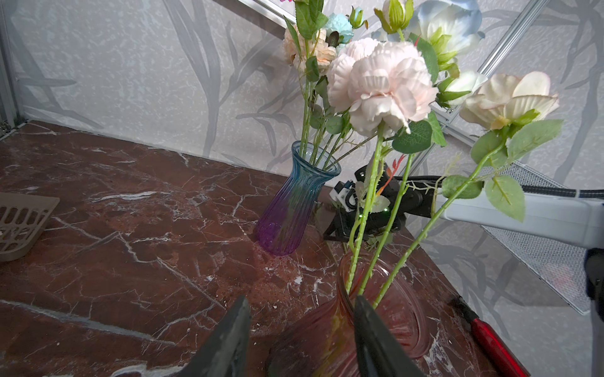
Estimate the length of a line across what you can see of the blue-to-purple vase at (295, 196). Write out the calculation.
Actual size ≈ 23.0 cm
Edge pixels: (267, 251), (321, 148)
Apparent size = √((321 − 267)² + (251 − 148)²) = 116 px
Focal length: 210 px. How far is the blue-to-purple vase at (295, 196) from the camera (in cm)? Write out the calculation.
Depth = focal length × actual size / apparent size = 210 × 23.0 / 116 = 41.6 cm
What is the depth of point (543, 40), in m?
0.65
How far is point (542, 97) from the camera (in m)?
0.22
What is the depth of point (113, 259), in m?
0.33
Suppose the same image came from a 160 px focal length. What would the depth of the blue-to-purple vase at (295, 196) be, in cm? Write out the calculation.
Depth = focal length × actual size / apparent size = 160 × 23.0 / 116 = 31.7 cm
